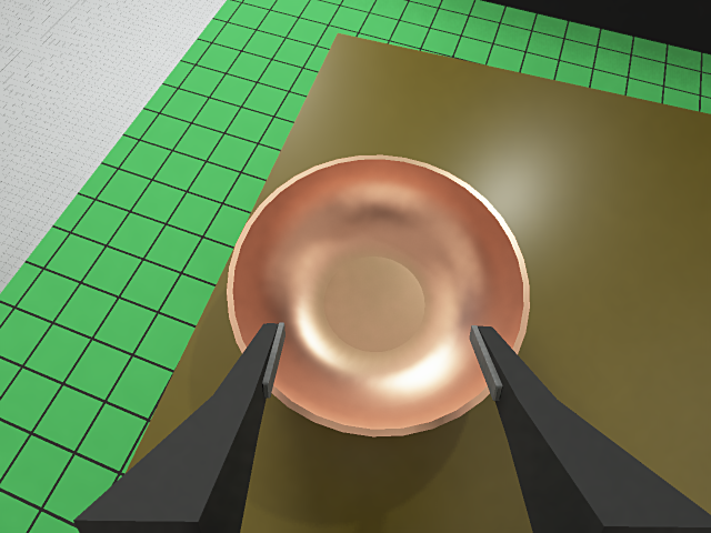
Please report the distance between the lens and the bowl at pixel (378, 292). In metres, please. Roughly 0.251m
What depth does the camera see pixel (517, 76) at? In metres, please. Roughly 0.331m
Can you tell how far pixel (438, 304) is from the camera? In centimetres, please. Roughly 24.7cm
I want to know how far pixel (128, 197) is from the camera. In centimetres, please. Roughly 28.5cm
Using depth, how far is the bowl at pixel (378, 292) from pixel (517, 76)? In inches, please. Roughly 8.6in
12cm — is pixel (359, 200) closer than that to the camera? Nope
